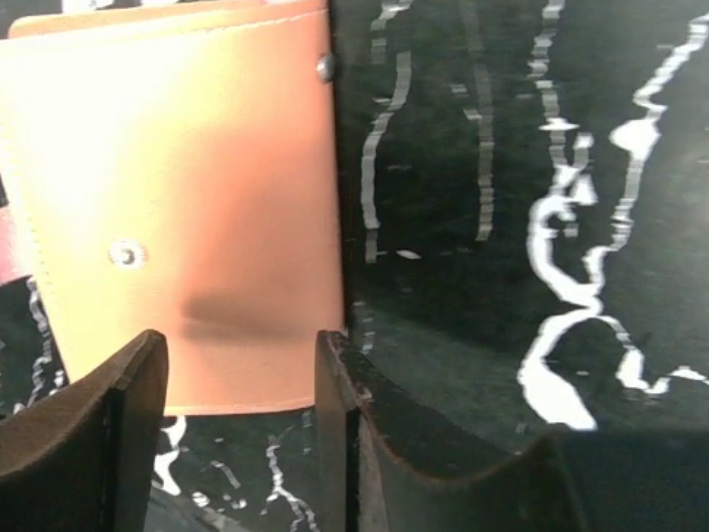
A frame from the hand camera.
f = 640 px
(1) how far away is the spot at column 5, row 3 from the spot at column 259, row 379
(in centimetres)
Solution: 13.2
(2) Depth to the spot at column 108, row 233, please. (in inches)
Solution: 5.9
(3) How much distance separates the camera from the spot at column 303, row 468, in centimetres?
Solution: 21.6
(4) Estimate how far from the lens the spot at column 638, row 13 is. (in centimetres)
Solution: 12.9
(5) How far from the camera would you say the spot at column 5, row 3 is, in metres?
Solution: 0.172
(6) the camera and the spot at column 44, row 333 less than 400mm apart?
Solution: yes
